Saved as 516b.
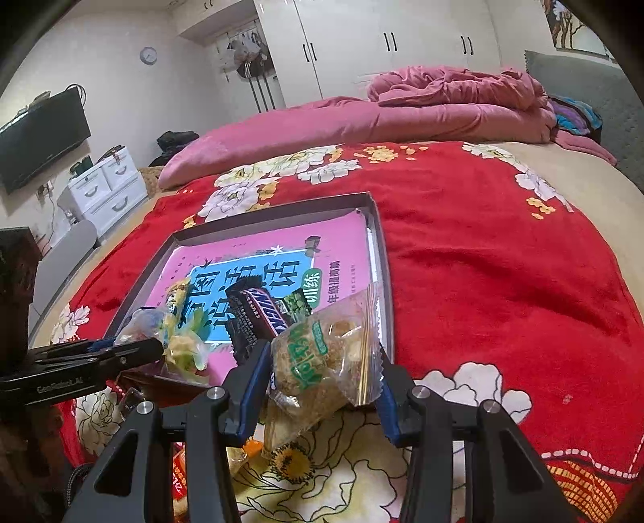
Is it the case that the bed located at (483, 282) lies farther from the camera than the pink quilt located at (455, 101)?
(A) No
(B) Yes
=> (A) No
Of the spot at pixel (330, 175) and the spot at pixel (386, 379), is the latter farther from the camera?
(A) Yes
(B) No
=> (B) No
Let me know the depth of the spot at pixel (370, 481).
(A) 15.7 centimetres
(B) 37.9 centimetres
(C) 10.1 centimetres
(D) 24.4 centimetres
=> (C) 10.1 centimetres
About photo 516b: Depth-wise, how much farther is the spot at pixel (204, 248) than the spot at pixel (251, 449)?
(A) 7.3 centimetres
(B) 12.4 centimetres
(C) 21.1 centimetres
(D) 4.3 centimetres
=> (C) 21.1 centimetres
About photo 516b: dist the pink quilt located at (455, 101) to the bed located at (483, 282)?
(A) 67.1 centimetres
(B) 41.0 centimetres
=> (A) 67.1 centimetres
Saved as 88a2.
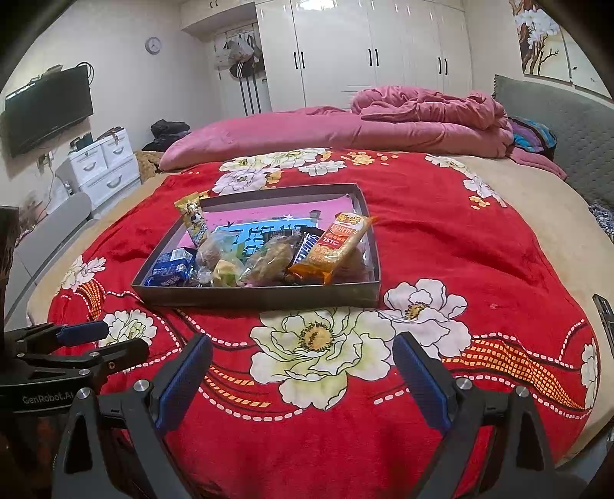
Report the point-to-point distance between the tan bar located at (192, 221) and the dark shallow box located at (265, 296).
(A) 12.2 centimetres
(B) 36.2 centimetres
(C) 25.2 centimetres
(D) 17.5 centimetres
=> (D) 17.5 centimetres
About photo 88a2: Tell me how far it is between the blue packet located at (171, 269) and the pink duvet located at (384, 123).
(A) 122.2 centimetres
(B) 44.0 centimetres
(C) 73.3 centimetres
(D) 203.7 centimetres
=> (C) 73.3 centimetres
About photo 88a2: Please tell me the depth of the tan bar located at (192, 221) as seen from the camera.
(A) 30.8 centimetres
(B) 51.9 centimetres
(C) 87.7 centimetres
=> (A) 30.8 centimetres
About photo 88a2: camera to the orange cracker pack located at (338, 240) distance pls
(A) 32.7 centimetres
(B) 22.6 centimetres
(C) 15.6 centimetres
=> (B) 22.6 centimetres
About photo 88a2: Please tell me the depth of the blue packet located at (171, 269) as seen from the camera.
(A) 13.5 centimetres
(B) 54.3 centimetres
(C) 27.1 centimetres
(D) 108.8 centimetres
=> (C) 27.1 centimetres
